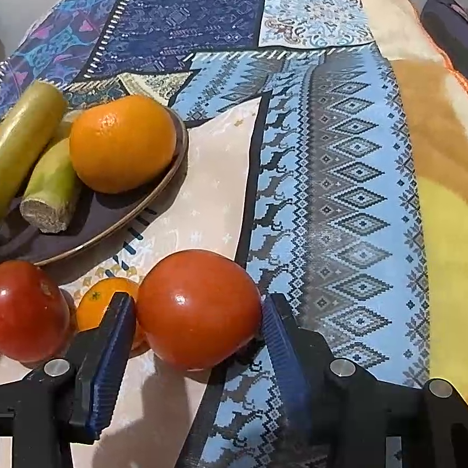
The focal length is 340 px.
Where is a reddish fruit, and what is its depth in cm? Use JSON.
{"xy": [198, 304], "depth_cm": 10.6}
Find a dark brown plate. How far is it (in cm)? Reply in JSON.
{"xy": [100, 214], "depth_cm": 20.4}
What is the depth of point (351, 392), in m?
0.064
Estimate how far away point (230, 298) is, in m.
0.108
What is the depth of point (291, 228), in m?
0.150
